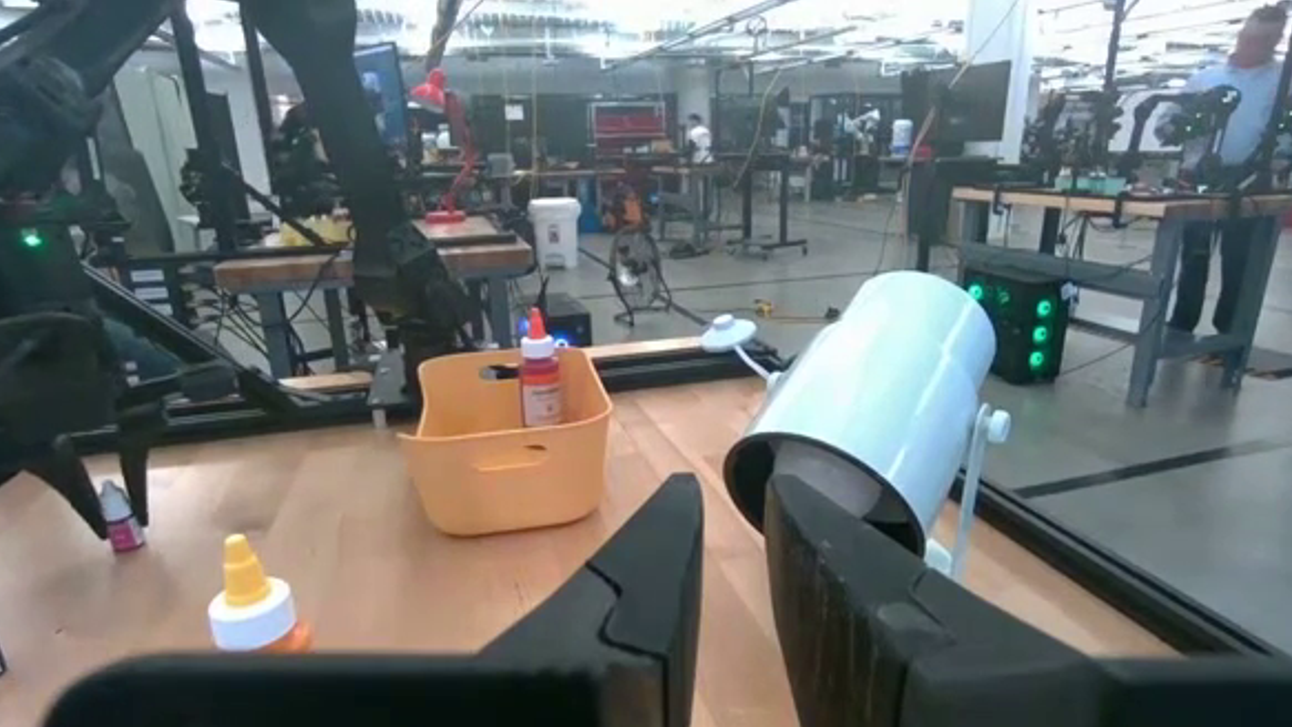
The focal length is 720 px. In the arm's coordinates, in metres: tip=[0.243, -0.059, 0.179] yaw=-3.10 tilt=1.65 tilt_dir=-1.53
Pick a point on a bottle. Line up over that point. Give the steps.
Bottle: pixel (258, 626)
Where the gripper would land: below the picture
Error right in the picture ≈ -0.160 m
Error up in the picture ≈ 0.122 m
Picture right, in the arm's axes = (cos(yaw), sin(yaw)) = (cos(-3.10), sin(-3.10)) = (-0.999, -0.042)
Picture up, in the arm's axes = (-sin(yaw), cos(yaw)) = (0.042, -0.999)
Move = error right × picture right + error up × picture up = -0.160 × (-0.999, -0.042) + 0.122 × (0.042, -0.999) = (0.165, -0.115) m
Goal = tip + move = (0.243, -0.059) + (0.165, -0.115) = (0.408, -0.174) m
Length of the move = √(0.165² + (-0.115)²) = 0.201 m
Already lined up (within 0.02 m)? 0.201 ≥ 0.02, so no
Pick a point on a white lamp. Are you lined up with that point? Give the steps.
White lamp: pixel (874, 420)
Where the gripper would land: below the picture
Error right in the picture ≈ 0.083 m
Error up in the picture ≈ 0.224 m
Picture right, in the arm's axes = (cos(yaw), sin(yaw)) = (cos(-3.10), sin(-3.10)) = (-0.999, -0.042)
Picture up, in the arm's axes = (-sin(yaw), cos(yaw)) = (0.042, -0.999)
Move = error right × picture right + error up × picture up = 0.083 × (-0.999, -0.042) + 0.224 × (0.042, -0.999) = (-0.074, -0.227) m
Goal = tip + move = (0.243, -0.059) + (-0.074, -0.227) = (0.169, -0.286) m
Length of the move = √((-0.074)² + (-0.227)²) = 0.239 m
Lined up (within 0.02 m)? 0.239 ≥ 0.02, so no
